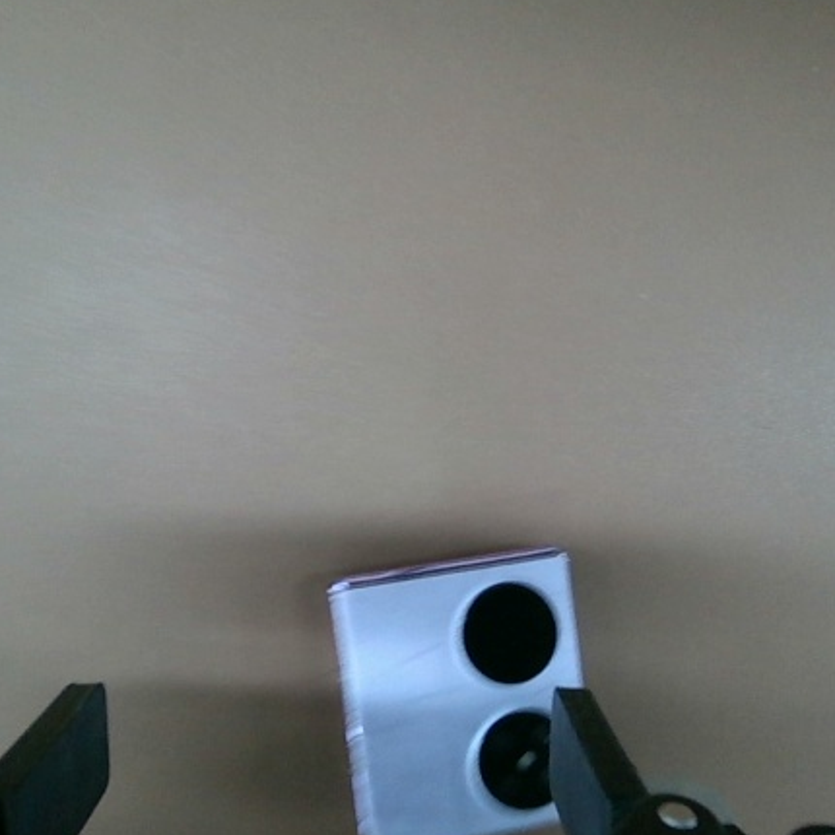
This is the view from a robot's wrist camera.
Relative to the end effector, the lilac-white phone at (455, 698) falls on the right.
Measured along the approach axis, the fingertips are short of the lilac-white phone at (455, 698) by 3cm.
